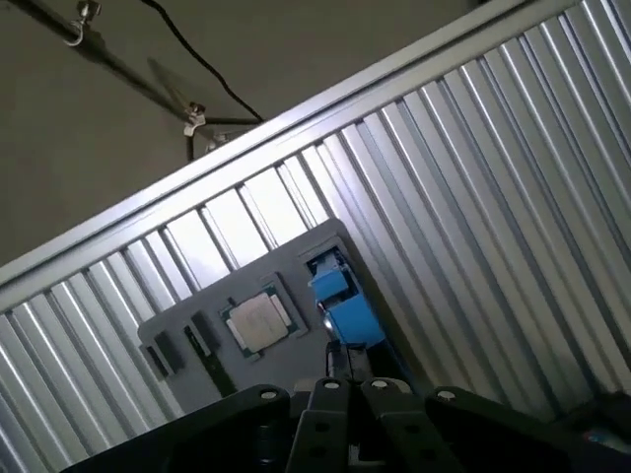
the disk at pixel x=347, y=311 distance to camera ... 187mm
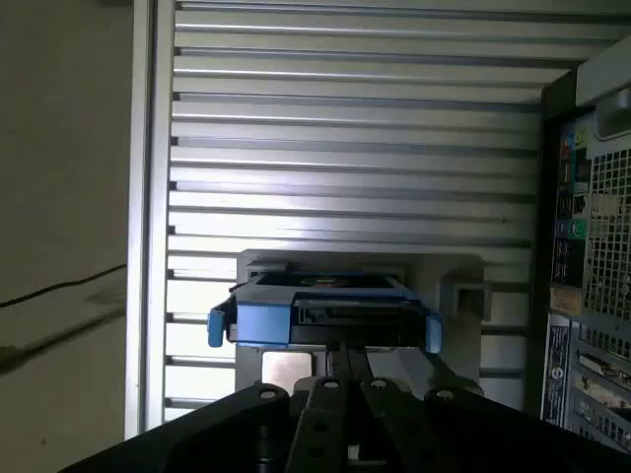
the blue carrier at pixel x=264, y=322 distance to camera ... 188mm
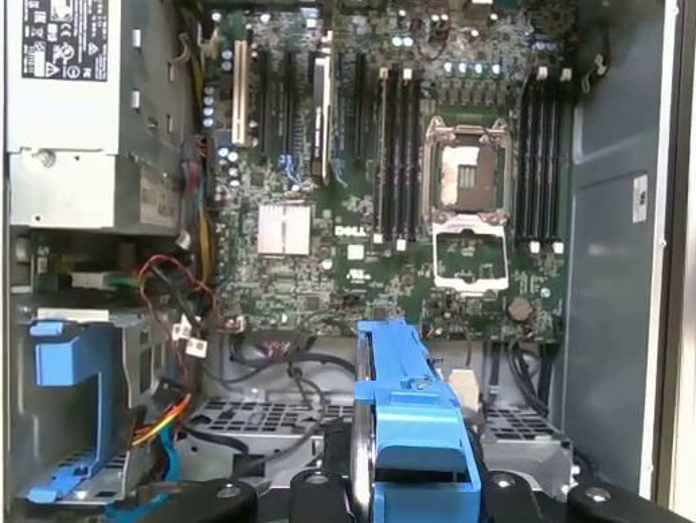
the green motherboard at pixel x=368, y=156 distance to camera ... 459mm
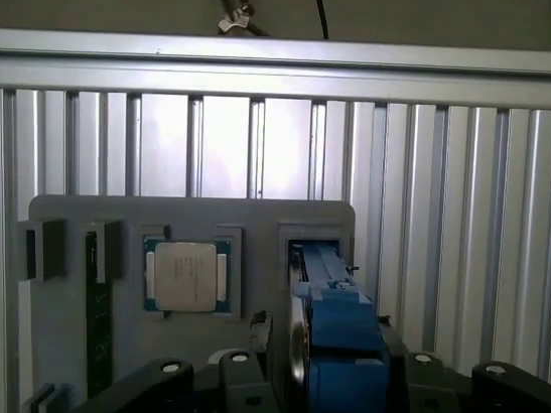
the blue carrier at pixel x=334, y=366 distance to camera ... 93mm
